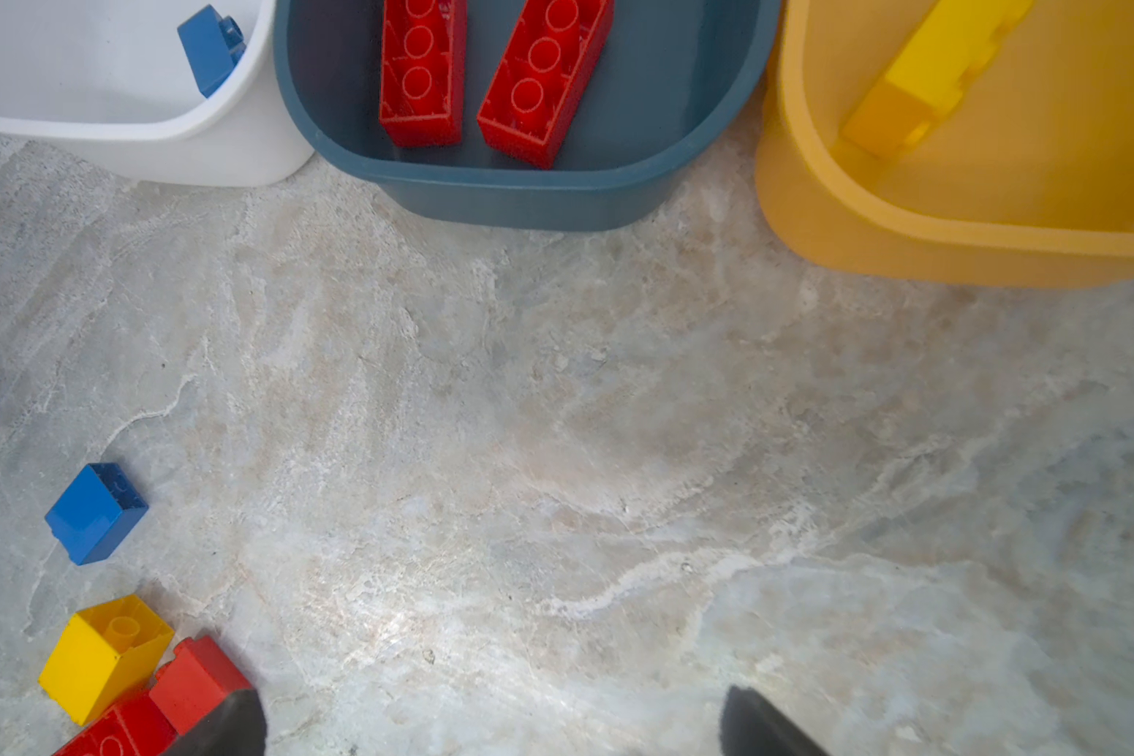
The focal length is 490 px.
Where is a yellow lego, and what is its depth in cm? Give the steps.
Pixel: (930, 74)
Edge pixels: (906, 43), (965, 90)
Size in the image = √((965 − 906)² + (90 − 43)²) = 75 px
Actual size ≈ 2.5 cm
Distance = focal length × actual size / size in the image = 490 × 2.5 / 75 = 16.3 cm
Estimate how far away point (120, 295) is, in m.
0.264
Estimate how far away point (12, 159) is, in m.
0.280
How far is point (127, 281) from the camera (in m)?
0.263
